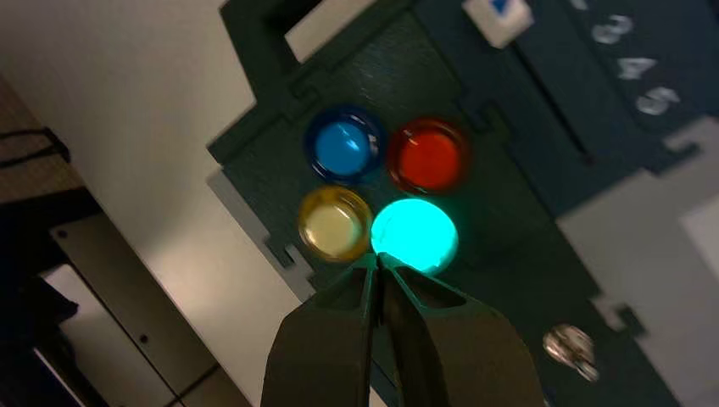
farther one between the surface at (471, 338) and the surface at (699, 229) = The surface at (699, 229).
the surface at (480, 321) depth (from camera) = 7.9cm.
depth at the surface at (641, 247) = 14.0cm.
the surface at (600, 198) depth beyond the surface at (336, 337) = 6.2cm.
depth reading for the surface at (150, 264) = 27.6cm.
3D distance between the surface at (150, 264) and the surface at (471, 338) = 27.4cm.
